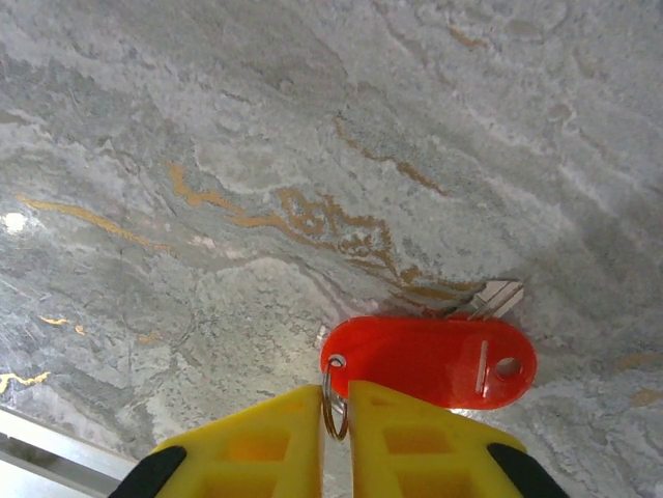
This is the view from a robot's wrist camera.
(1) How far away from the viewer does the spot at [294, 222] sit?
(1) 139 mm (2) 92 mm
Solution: 2
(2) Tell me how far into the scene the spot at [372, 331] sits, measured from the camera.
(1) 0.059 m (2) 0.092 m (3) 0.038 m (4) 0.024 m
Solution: 2
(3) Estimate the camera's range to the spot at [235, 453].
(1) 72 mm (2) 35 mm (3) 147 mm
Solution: 1
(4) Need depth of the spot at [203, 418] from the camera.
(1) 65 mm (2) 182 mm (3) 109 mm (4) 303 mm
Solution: 3
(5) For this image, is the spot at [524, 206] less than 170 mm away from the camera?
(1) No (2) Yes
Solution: 2
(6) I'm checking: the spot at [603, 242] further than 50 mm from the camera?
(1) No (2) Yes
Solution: 2
